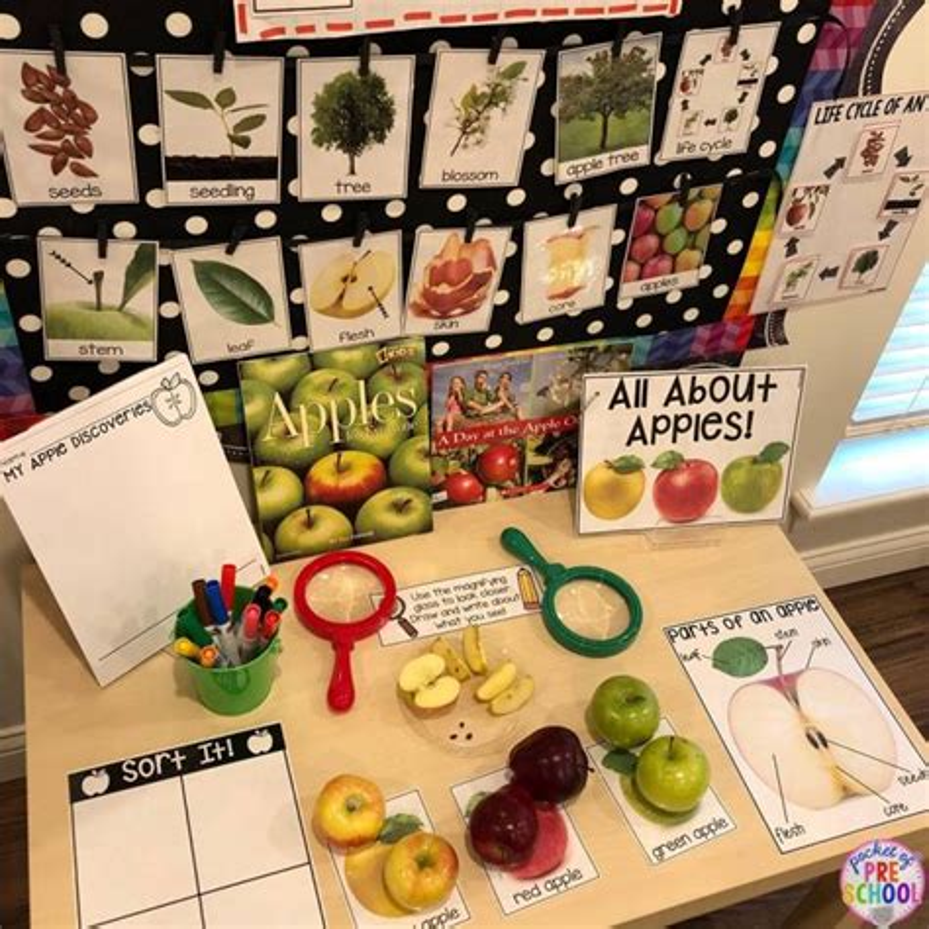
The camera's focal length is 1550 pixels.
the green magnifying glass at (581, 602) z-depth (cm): 172.9
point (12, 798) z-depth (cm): 212.0
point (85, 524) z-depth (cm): 155.5
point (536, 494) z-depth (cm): 184.3
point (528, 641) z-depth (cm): 168.0
